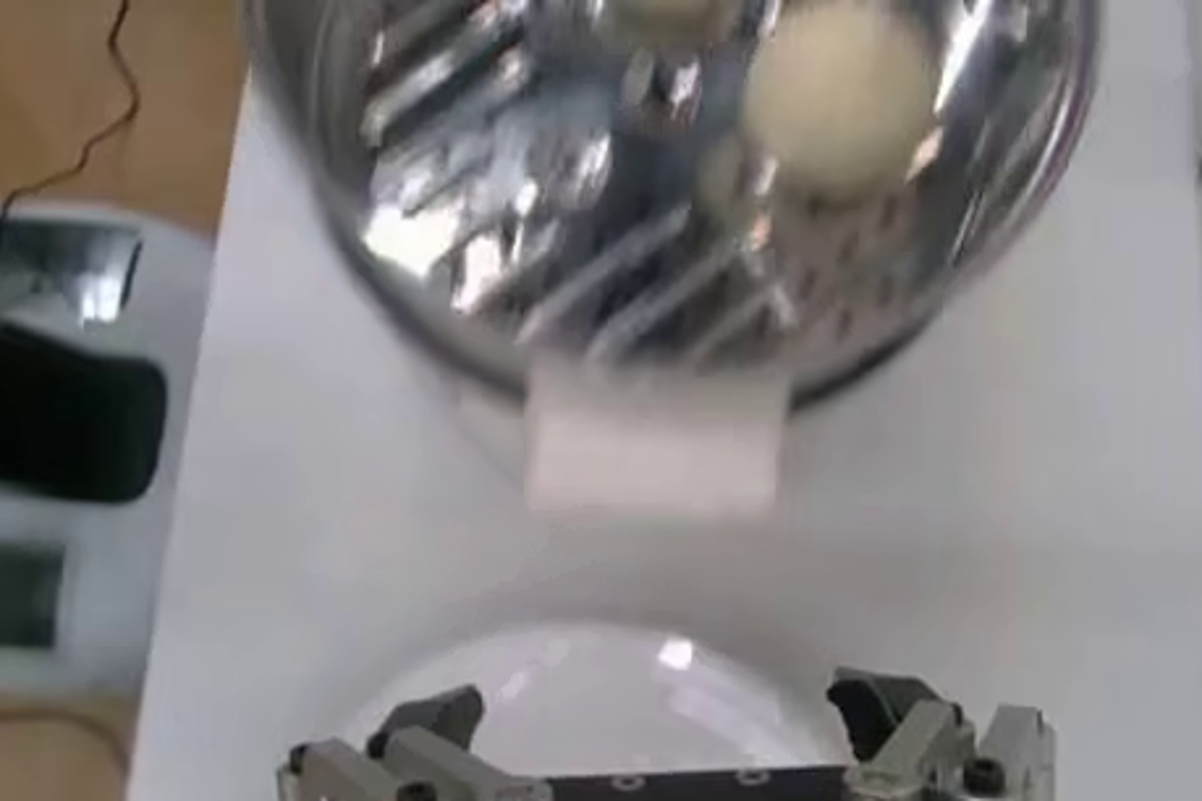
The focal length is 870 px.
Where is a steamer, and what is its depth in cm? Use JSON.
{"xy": [661, 181], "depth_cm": 35.3}
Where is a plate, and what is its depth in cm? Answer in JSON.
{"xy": [608, 687], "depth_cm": 44.9}
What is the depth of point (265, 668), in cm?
44.5
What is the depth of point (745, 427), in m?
0.288
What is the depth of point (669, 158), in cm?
35.6
